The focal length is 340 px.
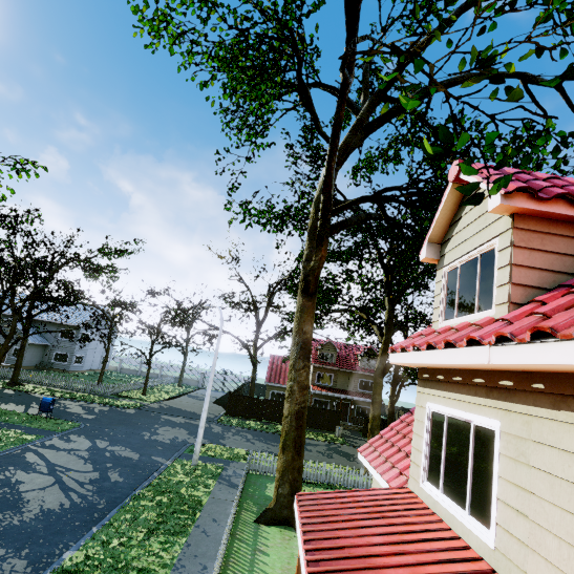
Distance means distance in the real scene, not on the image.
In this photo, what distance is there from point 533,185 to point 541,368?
276 cm

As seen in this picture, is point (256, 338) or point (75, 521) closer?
point (75, 521)

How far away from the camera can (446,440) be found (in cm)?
512

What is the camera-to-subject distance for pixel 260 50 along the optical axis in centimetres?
1627

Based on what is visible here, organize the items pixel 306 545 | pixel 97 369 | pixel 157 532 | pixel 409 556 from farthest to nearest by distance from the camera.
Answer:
pixel 97 369
pixel 157 532
pixel 306 545
pixel 409 556

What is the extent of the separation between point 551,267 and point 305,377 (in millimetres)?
10580

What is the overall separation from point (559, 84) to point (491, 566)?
24.6m

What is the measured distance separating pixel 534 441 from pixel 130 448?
20071 millimetres

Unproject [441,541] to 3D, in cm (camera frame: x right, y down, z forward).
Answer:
(198, 327, 415)

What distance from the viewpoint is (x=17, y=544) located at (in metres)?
8.82

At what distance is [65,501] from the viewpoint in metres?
11.5

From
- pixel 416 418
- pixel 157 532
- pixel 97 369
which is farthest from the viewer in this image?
pixel 97 369

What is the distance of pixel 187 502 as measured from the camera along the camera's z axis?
41.4 feet

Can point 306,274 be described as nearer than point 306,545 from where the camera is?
No

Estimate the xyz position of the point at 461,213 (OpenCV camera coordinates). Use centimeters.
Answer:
(301, -125, 590)

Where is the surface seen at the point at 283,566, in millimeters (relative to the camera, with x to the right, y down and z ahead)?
(-92, 8195, 9427)

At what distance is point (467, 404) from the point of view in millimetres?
4671

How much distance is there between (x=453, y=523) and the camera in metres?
4.44

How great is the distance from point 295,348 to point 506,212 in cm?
1064

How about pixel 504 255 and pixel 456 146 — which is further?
pixel 504 255

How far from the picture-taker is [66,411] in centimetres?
2404

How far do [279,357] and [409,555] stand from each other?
39.4 metres

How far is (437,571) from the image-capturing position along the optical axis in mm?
3575
